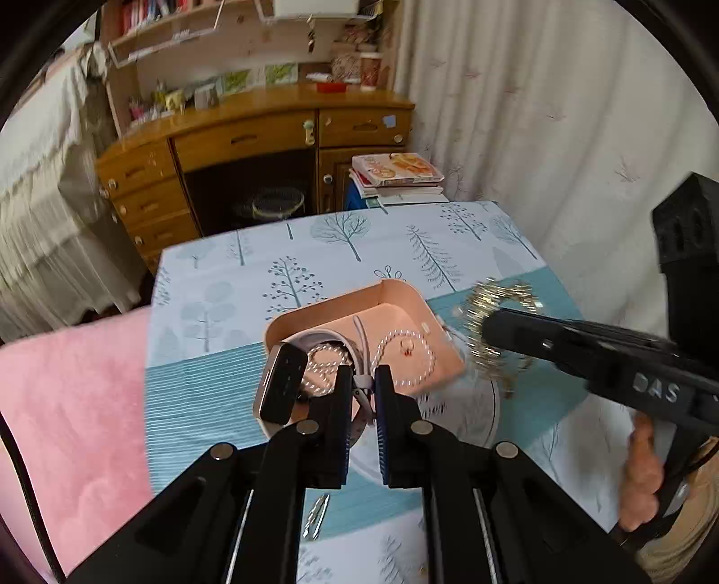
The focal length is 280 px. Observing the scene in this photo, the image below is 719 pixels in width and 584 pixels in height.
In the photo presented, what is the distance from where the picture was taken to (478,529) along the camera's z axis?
4.1 centimetres

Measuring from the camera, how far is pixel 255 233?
415 mm

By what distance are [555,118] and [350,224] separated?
1.638 feet

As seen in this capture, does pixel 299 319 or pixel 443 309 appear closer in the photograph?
pixel 299 319

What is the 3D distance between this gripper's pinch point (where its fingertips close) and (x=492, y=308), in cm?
8.2

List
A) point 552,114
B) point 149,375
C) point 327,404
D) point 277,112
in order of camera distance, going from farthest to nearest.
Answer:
point 277,112 → point 552,114 → point 149,375 → point 327,404

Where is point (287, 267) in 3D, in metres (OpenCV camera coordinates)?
(-0.099, -0.054, 0.378)

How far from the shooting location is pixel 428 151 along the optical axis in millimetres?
865

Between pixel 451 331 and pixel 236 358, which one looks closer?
pixel 236 358

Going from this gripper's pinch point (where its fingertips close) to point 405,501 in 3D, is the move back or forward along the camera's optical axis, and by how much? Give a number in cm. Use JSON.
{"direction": "forward", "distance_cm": 9.0}

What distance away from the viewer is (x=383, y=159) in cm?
78.9

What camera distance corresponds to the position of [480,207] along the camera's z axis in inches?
19.97

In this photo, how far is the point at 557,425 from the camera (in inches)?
10.39

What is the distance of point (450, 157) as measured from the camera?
2.604ft

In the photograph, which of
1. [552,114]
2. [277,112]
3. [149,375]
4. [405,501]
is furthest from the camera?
[277,112]

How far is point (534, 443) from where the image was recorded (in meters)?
0.252

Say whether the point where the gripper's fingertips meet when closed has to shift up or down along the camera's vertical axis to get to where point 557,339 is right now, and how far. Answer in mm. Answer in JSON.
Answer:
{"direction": "up", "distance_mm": 19}

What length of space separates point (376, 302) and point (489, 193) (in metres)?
0.521

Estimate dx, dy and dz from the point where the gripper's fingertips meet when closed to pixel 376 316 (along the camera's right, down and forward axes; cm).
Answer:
(2.2, -2.1, 21.0)

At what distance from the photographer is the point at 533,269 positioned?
16.36 inches

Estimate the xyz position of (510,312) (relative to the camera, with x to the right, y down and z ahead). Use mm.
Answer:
(76, 4, 123)

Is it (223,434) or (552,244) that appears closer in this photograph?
(223,434)

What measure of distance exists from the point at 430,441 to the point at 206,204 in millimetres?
1217

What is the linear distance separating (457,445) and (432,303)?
301 millimetres

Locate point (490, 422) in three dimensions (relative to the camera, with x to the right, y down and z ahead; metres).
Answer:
(0.151, 0.134, 0.270)

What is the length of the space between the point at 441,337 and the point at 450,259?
0.565 feet

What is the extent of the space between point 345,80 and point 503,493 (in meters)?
1.356
